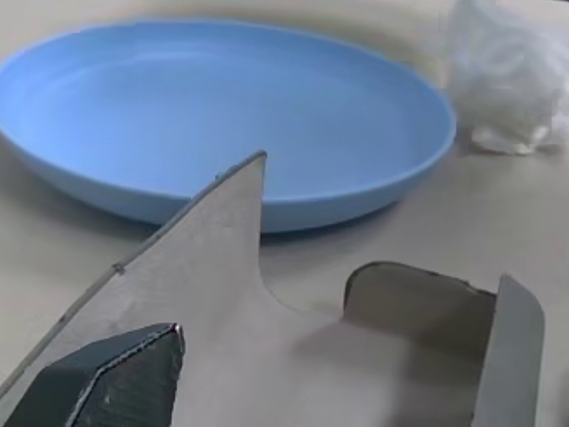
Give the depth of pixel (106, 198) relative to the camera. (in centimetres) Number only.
20.6
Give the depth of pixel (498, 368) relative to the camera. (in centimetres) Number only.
12.8
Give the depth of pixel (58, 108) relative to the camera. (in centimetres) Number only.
28.2
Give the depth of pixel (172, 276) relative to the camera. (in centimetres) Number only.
11.9
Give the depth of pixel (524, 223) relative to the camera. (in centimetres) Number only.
25.3
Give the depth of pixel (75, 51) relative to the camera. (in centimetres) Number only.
31.1
